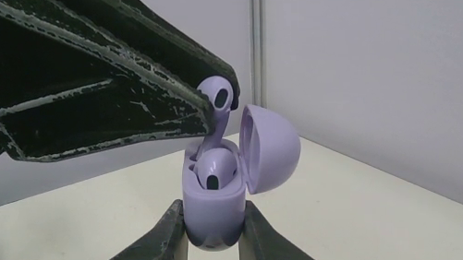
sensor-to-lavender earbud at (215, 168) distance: 4 inches
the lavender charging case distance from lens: 4 inches
